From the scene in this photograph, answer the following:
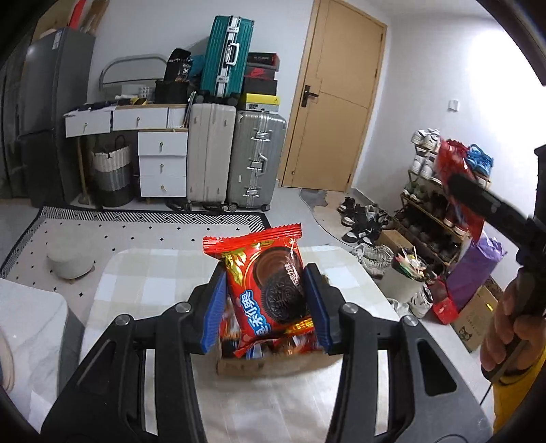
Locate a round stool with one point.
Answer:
[70, 261]

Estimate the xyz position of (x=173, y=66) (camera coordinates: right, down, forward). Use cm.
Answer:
(-79.2, -123.4, 129.4)

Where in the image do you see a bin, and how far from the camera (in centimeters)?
(404,279), 105.5 centimeters

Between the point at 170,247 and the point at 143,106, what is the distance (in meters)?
1.148

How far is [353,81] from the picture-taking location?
2294 mm

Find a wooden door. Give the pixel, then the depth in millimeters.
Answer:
[334,102], 2408 millimeters

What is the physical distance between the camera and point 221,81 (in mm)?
1410

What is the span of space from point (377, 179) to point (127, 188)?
3.146 m

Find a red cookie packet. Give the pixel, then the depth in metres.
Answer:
(273, 286), 0.104 metres

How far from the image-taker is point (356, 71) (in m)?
2.203

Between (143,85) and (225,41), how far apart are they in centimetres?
98.9

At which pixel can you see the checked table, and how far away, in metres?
[143, 279], 0.483 metres

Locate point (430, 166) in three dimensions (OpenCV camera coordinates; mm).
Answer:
(1547, -456, 1527)

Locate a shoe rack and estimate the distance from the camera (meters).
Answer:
(430,211), 1.590 meters

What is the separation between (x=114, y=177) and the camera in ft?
4.977

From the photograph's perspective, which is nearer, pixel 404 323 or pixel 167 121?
pixel 404 323

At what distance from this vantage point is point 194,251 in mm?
630

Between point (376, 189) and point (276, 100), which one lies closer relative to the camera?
point (276, 100)

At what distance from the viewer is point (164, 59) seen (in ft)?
4.844

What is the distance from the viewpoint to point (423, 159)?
1.601m

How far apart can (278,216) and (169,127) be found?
1.315 meters

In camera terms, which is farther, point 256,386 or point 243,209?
point 243,209

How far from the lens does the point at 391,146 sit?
2.437 m
